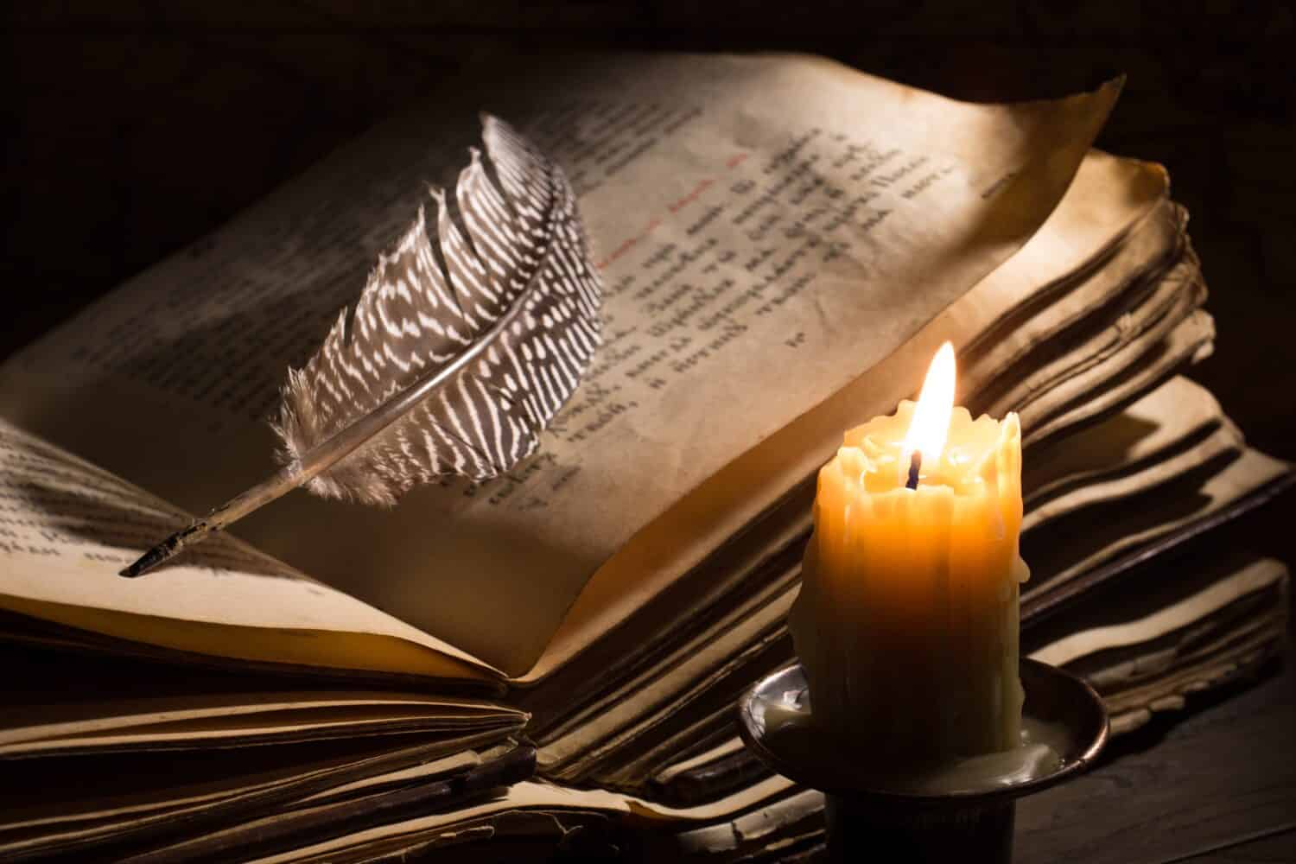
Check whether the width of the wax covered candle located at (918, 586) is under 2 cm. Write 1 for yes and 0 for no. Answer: 0
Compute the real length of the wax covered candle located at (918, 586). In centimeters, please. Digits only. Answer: 9.1
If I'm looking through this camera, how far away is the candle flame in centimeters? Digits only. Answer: 49.5
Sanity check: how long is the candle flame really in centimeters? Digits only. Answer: 3.0
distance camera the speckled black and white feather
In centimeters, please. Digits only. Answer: 66.4
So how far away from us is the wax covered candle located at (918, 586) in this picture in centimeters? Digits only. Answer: 48.5
